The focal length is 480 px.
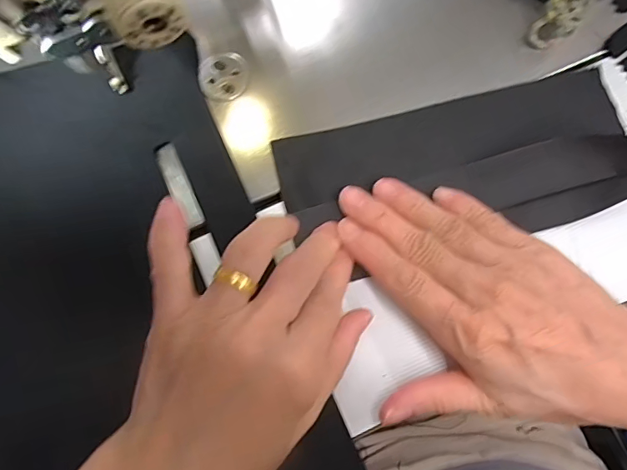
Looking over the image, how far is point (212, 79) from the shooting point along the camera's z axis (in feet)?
0.85

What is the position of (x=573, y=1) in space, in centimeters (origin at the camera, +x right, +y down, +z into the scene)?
(13.6, -12.3, 24.6)

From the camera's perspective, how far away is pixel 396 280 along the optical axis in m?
0.22

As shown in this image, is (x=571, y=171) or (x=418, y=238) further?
(x=571, y=171)

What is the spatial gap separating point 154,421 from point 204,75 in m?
0.17

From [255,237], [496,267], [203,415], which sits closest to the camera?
[203,415]

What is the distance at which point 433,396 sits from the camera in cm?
21.1

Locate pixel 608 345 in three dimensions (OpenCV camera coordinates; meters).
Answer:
(0.124, 0.046, 0.197)

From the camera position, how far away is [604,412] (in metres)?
0.20

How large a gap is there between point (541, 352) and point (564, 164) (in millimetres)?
108

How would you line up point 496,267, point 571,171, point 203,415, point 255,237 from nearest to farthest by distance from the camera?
point 203,415, point 255,237, point 496,267, point 571,171

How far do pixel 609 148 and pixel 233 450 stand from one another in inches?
8.94

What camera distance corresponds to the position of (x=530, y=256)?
0.22m

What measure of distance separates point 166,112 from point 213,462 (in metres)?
0.17

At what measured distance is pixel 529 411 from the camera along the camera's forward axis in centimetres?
20.2

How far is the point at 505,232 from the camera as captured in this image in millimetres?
224

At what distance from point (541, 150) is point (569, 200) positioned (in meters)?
0.03

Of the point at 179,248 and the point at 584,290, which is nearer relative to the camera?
the point at 179,248

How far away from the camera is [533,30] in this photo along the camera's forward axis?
25.4 cm

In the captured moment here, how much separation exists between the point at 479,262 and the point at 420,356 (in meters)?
0.05

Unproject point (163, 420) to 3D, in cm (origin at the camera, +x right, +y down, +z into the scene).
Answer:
(-5.4, 6.7, 17.4)

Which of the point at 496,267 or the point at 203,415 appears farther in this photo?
the point at 496,267

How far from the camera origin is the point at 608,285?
0.26 m
